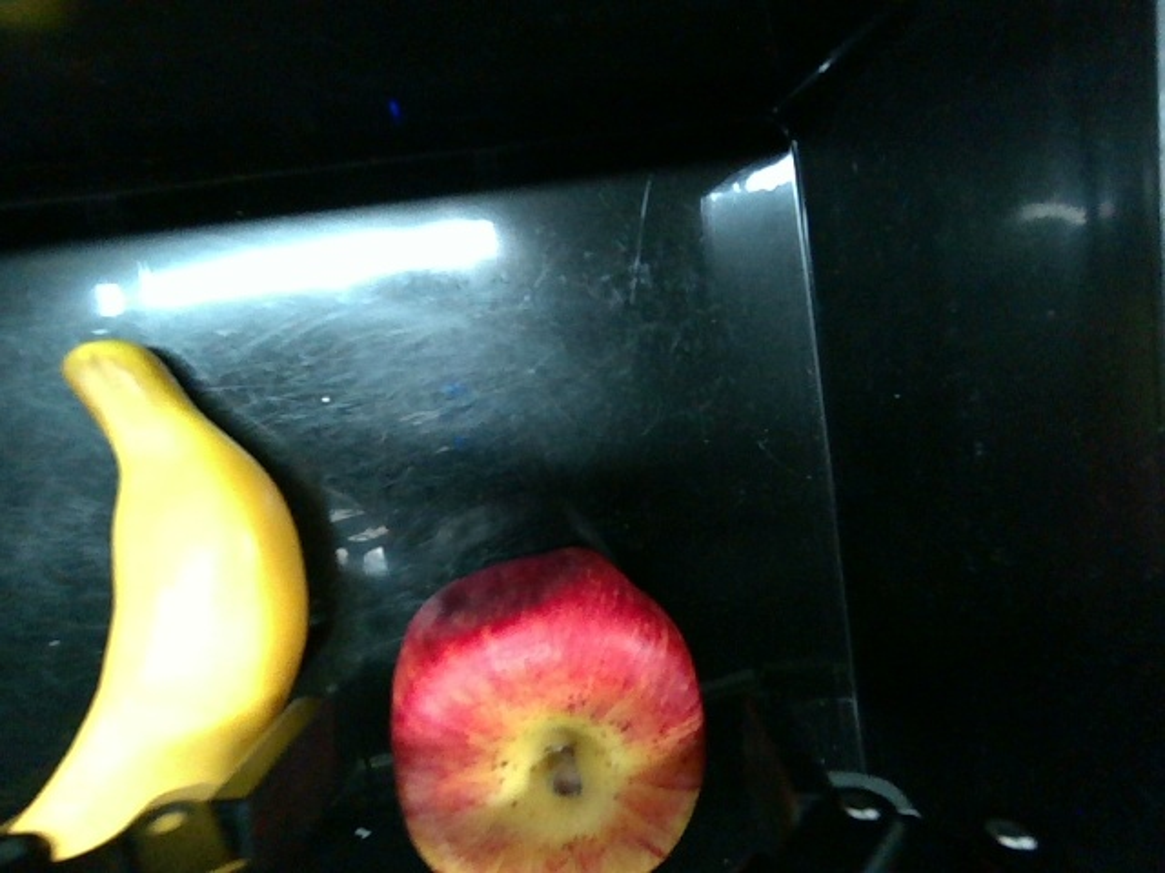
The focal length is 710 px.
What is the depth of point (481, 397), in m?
0.18
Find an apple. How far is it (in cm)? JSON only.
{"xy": [548, 715], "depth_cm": 13.1}
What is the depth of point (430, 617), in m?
0.16
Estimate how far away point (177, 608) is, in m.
0.15
